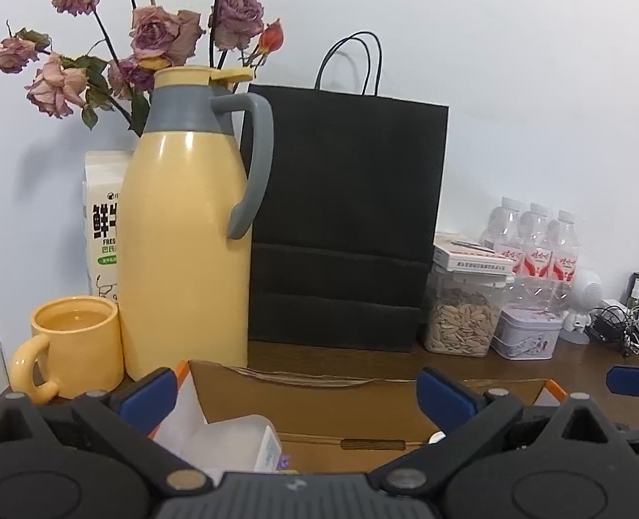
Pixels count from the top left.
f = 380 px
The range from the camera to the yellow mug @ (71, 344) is 280 millimeters.
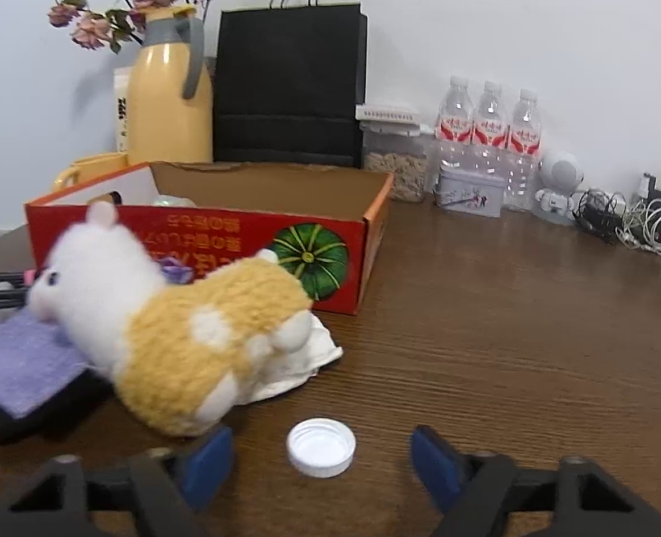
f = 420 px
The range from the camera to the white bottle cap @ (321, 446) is 171 millimeters.
